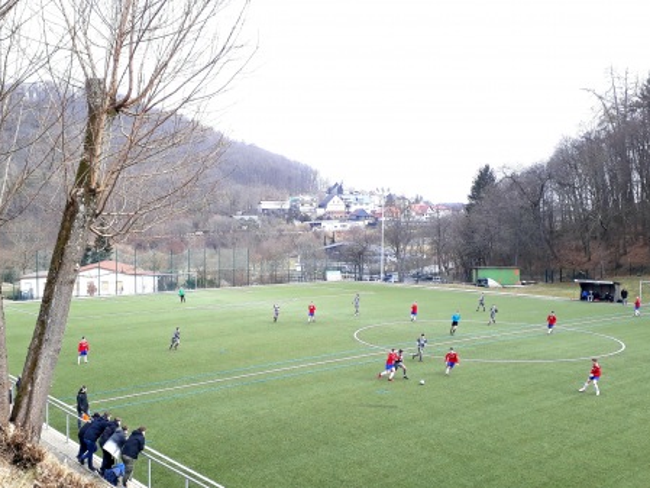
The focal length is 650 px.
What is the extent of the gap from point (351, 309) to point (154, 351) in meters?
19.7

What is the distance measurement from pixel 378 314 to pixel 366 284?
25531 mm

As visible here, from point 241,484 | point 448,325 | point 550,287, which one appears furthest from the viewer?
point 550,287

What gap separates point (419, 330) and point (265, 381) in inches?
586

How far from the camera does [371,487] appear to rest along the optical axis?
1388cm

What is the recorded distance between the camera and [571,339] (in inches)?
1354

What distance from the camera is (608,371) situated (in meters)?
26.5

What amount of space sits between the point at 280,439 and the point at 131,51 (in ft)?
39.5

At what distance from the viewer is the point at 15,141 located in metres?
9.28

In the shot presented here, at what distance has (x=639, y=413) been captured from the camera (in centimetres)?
1995

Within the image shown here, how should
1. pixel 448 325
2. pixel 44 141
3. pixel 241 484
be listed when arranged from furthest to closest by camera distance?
pixel 448 325 → pixel 241 484 → pixel 44 141

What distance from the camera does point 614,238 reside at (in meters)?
74.3

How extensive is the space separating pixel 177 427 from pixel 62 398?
5524 mm

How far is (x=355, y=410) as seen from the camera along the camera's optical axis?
65.3 feet

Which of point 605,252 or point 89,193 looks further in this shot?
point 605,252

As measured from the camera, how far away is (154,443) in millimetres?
16455

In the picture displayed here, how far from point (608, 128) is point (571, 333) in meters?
50.5

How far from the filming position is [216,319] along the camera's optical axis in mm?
42192

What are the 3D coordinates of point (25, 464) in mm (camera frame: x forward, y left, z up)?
(8061, 3826, -2813)

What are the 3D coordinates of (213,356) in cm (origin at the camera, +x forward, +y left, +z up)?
(2885, 501, -507)

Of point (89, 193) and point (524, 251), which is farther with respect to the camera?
point (524, 251)

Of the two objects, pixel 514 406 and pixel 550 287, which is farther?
pixel 550 287

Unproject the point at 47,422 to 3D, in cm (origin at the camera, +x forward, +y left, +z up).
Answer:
(1686, 741, -475)
